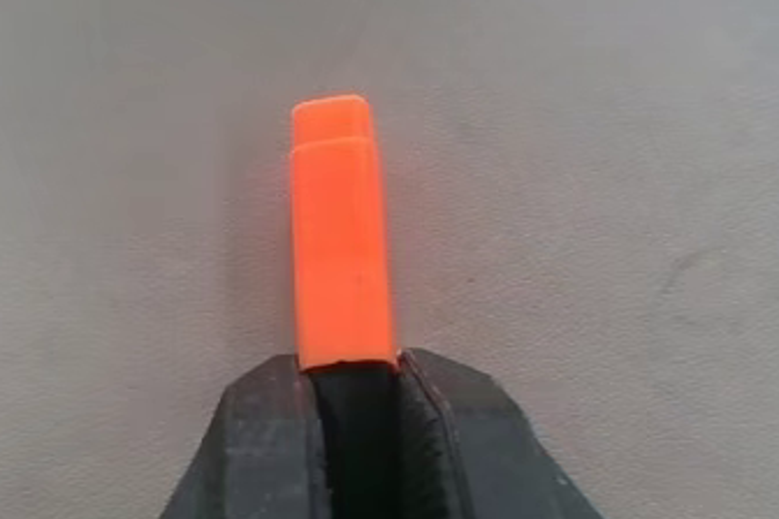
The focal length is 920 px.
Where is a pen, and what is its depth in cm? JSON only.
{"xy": [344, 265], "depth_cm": 9.6}
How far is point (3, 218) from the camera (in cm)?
11.8
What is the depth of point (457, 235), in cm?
10.8
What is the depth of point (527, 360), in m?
0.10
